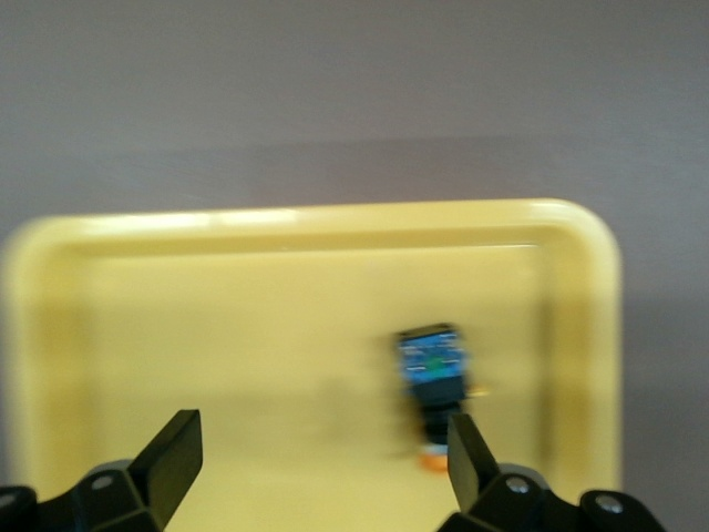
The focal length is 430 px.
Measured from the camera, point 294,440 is 10.4 in away.
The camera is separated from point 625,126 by 9.6 in.
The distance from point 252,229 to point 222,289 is 2.0 in.
